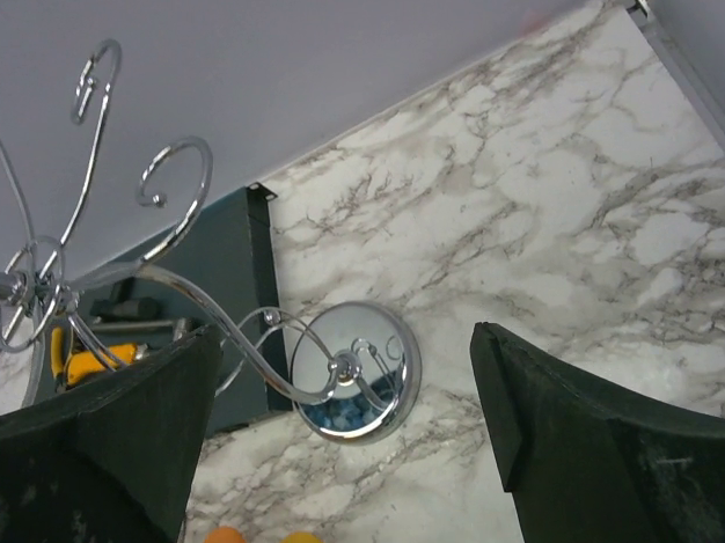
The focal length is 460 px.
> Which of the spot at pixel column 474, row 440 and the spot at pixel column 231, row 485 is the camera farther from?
the spot at pixel column 231, row 485
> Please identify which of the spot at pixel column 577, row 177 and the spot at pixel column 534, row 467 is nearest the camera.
the spot at pixel column 534, row 467
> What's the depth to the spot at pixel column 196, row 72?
48.8 cm
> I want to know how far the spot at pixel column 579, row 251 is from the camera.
41.0 cm
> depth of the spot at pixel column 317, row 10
45.1 cm
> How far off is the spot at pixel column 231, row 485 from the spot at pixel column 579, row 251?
44.6 cm
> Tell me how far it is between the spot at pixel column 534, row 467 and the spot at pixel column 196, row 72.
51.5 cm
